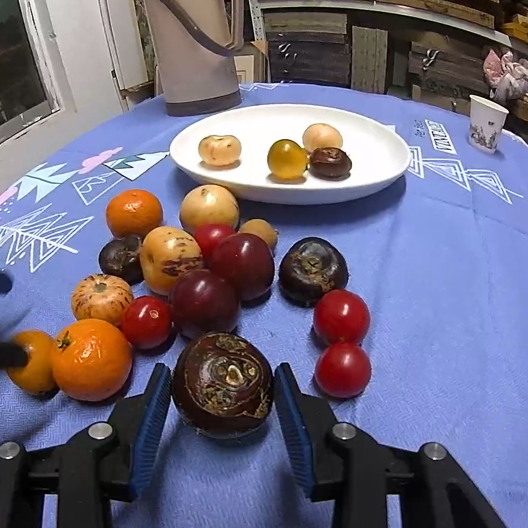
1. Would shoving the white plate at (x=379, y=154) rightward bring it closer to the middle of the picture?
no
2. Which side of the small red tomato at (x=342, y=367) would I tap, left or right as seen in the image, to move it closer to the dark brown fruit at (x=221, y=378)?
right
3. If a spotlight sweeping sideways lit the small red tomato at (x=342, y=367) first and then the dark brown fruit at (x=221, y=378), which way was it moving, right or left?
left
